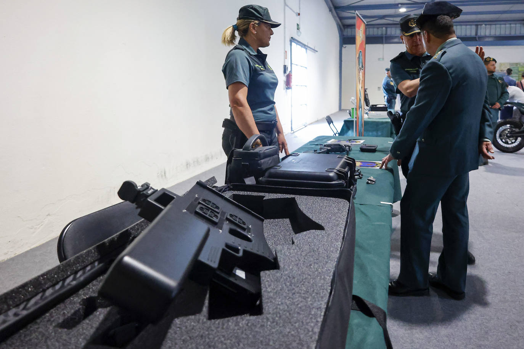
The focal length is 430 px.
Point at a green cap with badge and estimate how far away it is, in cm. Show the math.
Location: (256, 14)
Edge pixels: (238, 10), (280, 23)
Span in pixels = √((280 - 238)² + (23 - 10)²) = 44 px
Physical span ≈ 25.9 cm
Depth = focal length · physical span / span in pixels = 430 · 25.9 / 44 = 253.1 cm
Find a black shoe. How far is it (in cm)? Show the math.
Location: (405, 290)
Edge pixels: (388, 287), (428, 293)
Span in pixels = √((428 - 388)² + (293 - 287)²) = 40 px
Physical span ≈ 24.6 cm
Depth = focal length · physical span / span in pixels = 430 · 24.6 / 40 = 264.4 cm
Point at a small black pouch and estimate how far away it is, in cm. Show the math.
Location: (250, 160)
Edge pixels: (225, 179), (276, 145)
Span in pixels = √((276 - 225)² + (179 - 145)²) = 61 px
Physical span ≈ 27.2 cm
Depth = focal length · physical span / span in pixels = 430 · 27.2 / 61 = 191.7 cm
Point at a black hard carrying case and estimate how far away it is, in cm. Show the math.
Location: (312, 172)
Edge pixels: (264, 173), (354, 169)
Span in pixels = √((354 - 264)² + (173 - 169)²) = 90 px
Physical span ≈ 41.0 cm
Depth = focal length · physical span / span in pixels = 430 · 41.0 / 90 = 195.9 cm
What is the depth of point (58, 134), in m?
3.28
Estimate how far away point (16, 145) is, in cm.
296.4
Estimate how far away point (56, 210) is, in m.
3.32
